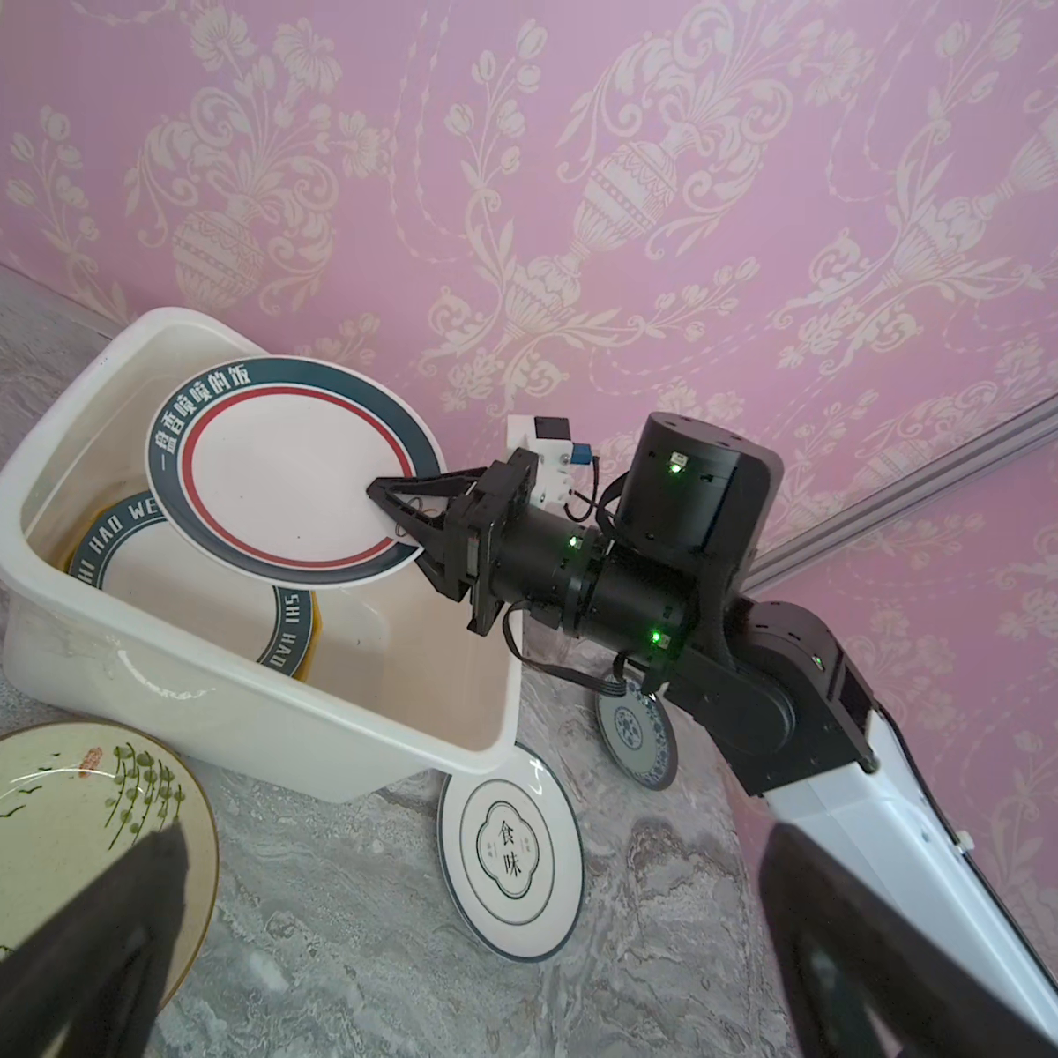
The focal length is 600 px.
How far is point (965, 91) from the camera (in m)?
0.498
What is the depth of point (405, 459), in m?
0.406
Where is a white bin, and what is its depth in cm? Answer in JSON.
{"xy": [282, 729], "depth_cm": 37.7}
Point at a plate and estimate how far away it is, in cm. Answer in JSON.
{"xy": [277, 435], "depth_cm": 39.5}
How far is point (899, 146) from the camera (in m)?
0.528
